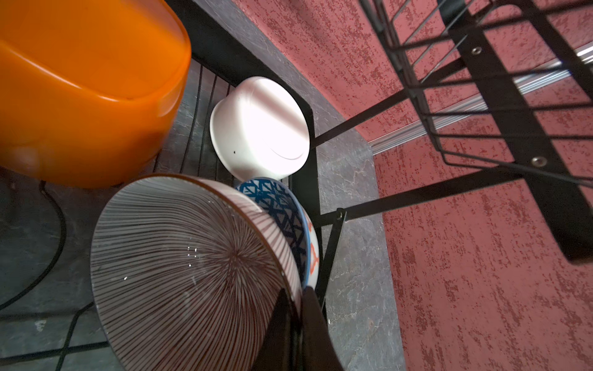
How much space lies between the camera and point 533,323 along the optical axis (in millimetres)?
384

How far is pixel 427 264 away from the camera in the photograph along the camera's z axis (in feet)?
1.72

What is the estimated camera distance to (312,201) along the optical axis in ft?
0.82

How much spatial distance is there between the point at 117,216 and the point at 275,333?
0.10 metres

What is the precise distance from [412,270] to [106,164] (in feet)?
2.09

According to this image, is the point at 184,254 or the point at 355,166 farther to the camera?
the point at 355,166

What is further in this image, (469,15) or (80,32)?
(469,15)

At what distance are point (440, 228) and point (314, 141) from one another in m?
0.46

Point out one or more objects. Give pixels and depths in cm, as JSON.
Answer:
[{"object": "blue-patterned bowl", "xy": [276, 205], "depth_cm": 19.0}, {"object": "striped bowl", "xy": [192, 266], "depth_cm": 13.6}]

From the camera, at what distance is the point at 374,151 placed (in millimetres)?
709

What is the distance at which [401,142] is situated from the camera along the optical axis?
0.67 meters

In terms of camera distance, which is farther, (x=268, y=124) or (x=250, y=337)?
(x=268, y=124)

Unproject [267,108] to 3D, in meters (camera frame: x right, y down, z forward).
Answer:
(-0.026, -0.068, 0.207)

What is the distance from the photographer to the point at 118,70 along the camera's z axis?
0.09 meters

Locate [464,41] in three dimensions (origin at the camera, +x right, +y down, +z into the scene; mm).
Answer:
(144, -109, 174)

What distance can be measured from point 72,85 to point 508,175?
9.47 inches

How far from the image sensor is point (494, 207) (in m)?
0.47

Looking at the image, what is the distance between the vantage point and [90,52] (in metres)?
0.09
